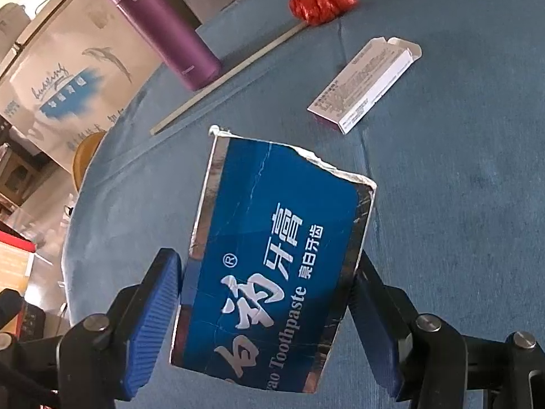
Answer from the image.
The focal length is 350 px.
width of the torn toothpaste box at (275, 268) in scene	5 centimetres.
